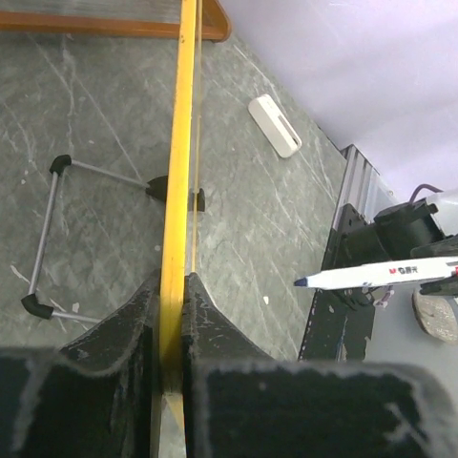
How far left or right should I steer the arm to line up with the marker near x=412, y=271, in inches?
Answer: 4.0 in to the right.
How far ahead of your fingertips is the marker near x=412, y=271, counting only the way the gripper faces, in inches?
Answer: 0.8 in forward.
